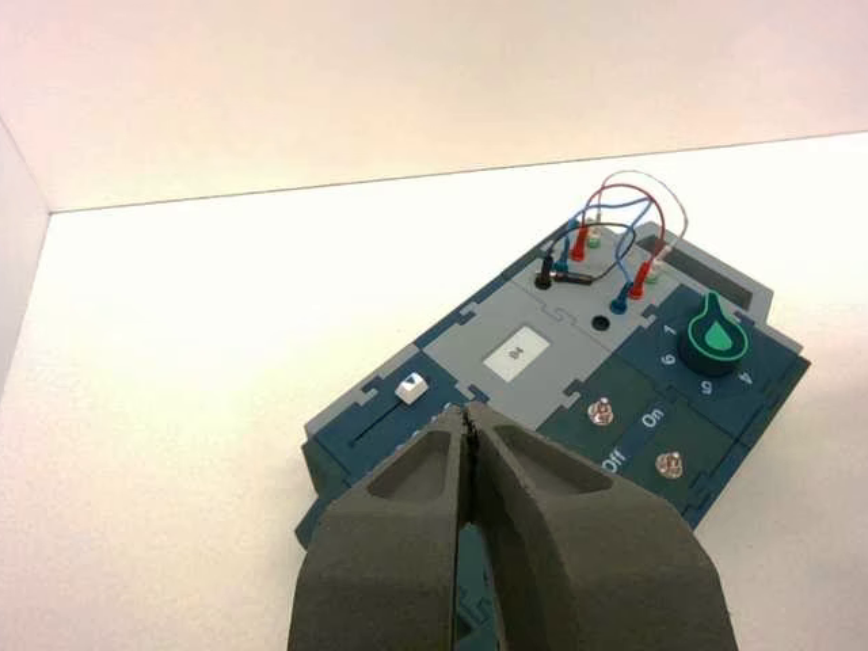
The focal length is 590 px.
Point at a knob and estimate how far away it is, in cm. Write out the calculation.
Location: (712, 339)
Opposite edges: (689, 321), (742, 356)
Apparent size = sqrt((742 - 689)**2 + (356 - 321)**2) = 64 px
Physical size ~ 4.2 cm
Depth = focal length * physical size / apparent size = 590 * 4.2 / 64 = 38.7 cm
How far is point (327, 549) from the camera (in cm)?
7.4
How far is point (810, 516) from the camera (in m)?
0.446
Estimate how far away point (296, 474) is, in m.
0.460
